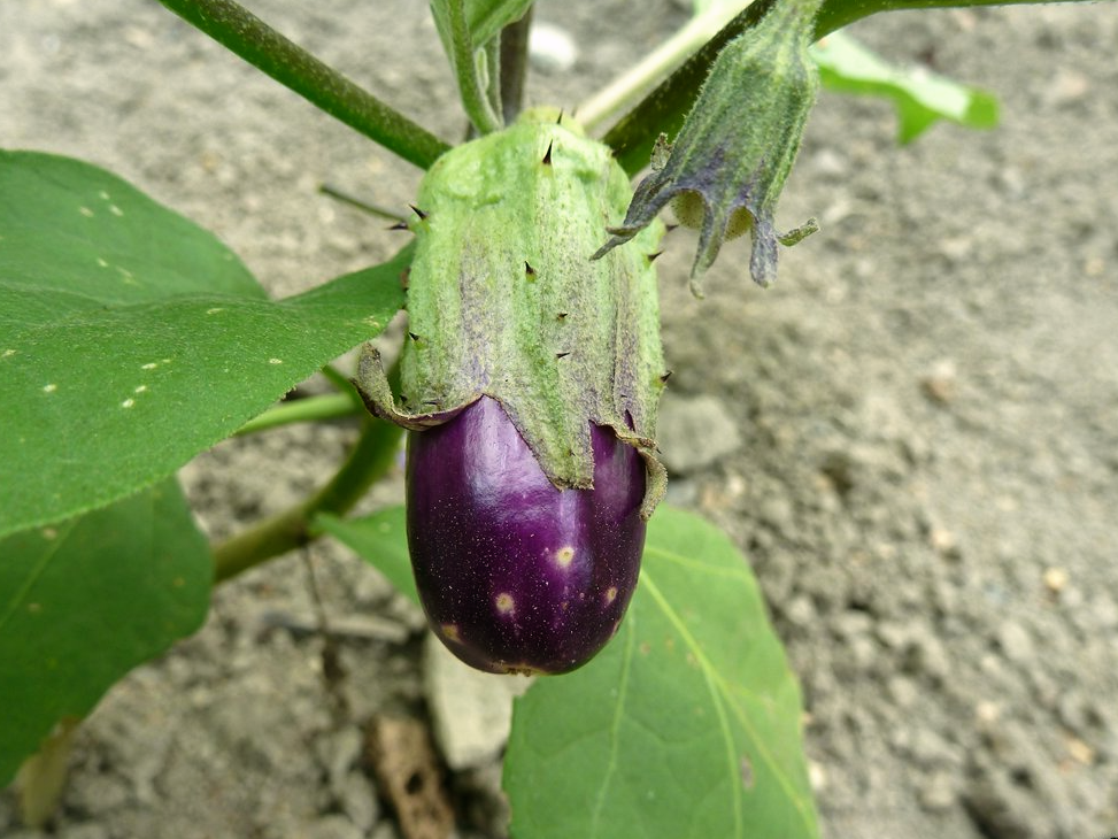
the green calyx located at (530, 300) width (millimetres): 47
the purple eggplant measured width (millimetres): 42
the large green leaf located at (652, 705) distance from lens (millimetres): 320
